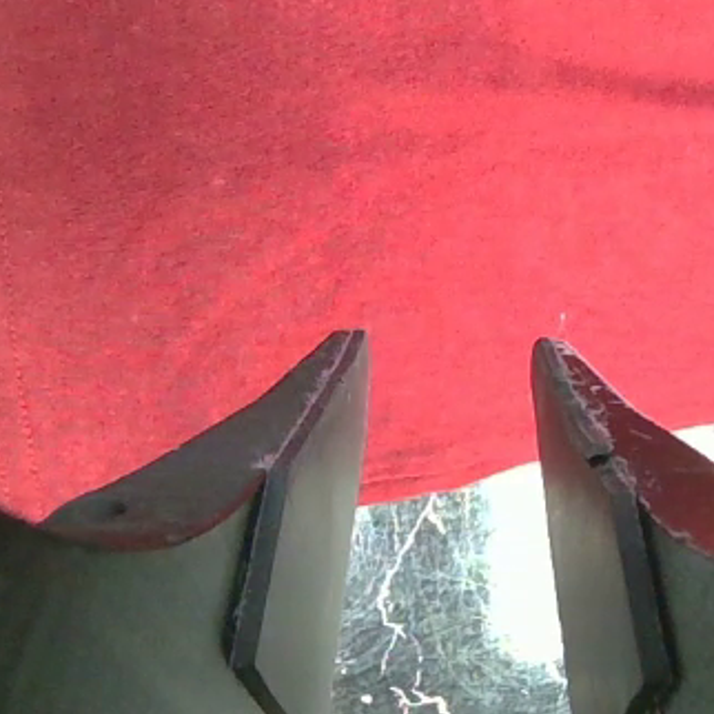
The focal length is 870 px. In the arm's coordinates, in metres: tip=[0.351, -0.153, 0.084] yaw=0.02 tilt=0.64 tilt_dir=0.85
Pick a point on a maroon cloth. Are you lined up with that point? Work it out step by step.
Maroon cloth: at (706, 45)
Where the gripper would land if lowered vertically: (319, 214)
Gap right in the image ≈ 0.111 m
Gap up in the image ≈ 0.034 m
Image right, in the arm's axes = (cos(yaw), sin(yaw)) = (cos(0.02), sin(0.02)) = (1.000, 0.020)
Image up, in the arm's axes = (-sin(yaw), cos(yaw)) = (-0.020, 1.000)
Move = gap right × image right + gap up × image up = 0.111 × (1.000, 0.020) + 0.034 × (-0.020, 1.000) = (0.110, 0.036) m
New position = tip + move = (0.351, -0.153) + (0.110, 0.036) = (0.461, -0.117) m
Length of the move = √(0.110² + 0.036²) = 0.116 m
Lined up (within 0.02 m)? 0.116 ≥ 0.02, so no
